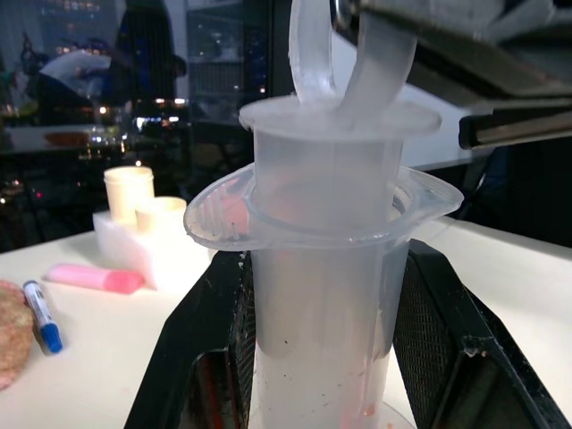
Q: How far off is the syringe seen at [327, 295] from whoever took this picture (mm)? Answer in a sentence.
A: The distance between the lens and the syringe seen at [327, 295] is 74 mm.
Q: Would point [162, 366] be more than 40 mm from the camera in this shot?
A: yes
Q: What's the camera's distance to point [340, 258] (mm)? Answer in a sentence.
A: Point [340, 258] lies at roughly 70 mm from the camera.
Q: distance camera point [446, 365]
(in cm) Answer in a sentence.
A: The z-distance from the camera to point [446, 365] is 6.1 cm.
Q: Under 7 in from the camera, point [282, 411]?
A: yes
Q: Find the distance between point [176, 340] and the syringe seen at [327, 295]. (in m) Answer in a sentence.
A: The segment joining point [176, 340] and the syringe seen at [327, 295] has a length of 0.031 m.
